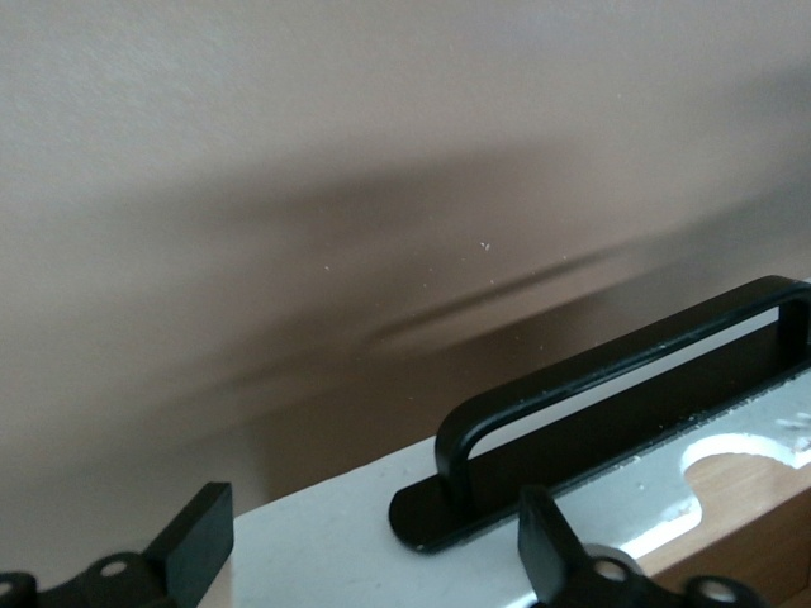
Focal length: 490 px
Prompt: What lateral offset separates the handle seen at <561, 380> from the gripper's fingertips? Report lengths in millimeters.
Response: right by 60 millimeters

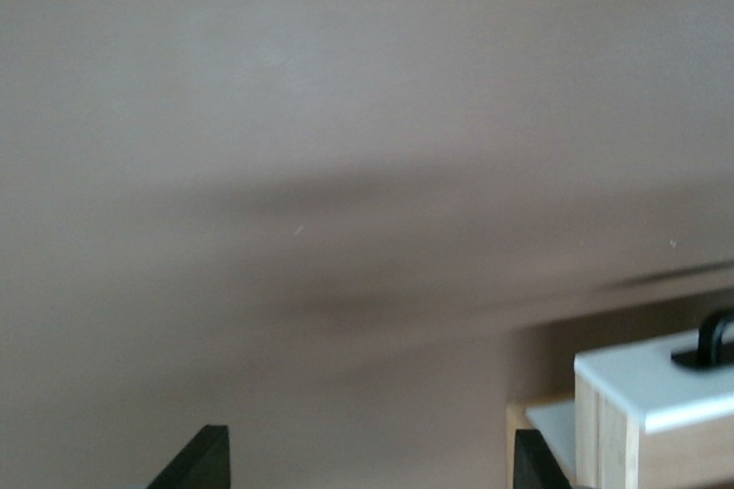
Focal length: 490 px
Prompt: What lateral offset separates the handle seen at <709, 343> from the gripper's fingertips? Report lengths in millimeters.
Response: right by 220 millimeters

